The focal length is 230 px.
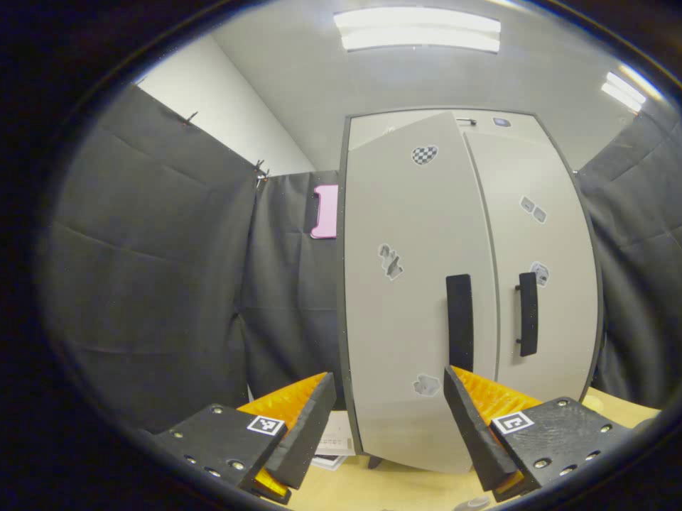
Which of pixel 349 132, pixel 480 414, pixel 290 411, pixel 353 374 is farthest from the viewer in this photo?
pixel 349 132

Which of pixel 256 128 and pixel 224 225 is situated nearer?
pixel 224 225

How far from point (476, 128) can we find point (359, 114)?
33.1cm

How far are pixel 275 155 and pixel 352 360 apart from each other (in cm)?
216.3

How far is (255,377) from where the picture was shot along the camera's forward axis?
2.887ft

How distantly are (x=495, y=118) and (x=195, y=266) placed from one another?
3.908ft

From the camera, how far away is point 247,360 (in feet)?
2.968

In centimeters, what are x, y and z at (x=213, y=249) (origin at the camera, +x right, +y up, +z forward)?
(-59.1, 3.3, 92.8)

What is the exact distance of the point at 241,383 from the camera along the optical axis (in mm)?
816

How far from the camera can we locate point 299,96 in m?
1.694

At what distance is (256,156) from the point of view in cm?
169.2

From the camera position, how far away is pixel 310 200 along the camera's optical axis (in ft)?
3.851

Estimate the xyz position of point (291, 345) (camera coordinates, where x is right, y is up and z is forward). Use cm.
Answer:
(-23.2, -44.5, 91.4)

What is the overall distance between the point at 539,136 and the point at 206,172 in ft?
4.301

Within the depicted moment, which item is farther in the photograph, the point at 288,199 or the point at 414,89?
the point at 414,89

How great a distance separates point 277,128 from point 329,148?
30.13 inches

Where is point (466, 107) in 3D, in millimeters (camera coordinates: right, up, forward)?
(311, 466, 419)

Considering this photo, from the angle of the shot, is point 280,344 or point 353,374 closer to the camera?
point 353,374

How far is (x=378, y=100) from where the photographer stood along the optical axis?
1678 mm

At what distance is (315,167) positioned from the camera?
289.9cm

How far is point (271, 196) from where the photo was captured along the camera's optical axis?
3.983 ft

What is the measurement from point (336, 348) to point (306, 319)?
0.634ft

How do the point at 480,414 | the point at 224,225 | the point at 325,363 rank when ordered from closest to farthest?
the point at 480,414 → the point at 325,363 → the point at 224,225
